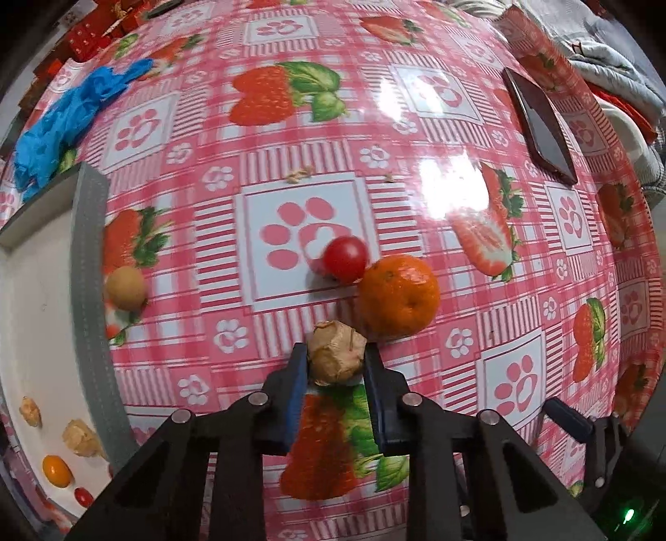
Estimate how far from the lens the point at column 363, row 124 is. 151 millimeters
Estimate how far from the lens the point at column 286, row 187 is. 141 millimeters
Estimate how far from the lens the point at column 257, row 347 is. 129 millimeters
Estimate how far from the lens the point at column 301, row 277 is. 136 millimeters
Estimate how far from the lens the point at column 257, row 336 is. 130 millimeters
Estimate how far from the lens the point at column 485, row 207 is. 153 millimeters
